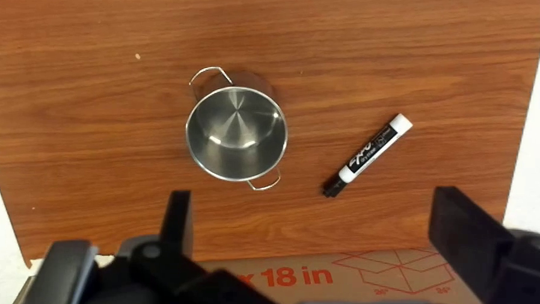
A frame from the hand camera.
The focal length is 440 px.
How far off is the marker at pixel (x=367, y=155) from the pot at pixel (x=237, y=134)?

That's roughly 14.8 cm.

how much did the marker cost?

can't tell from the photo

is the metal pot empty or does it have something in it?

it's empty

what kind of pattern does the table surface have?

it has a brown wood grain pattern with streaky lines.

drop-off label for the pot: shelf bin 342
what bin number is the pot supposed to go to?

bin 342

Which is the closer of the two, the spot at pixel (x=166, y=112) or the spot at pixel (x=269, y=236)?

Pretty sure it's the spot at pixel (x=166, y=112).

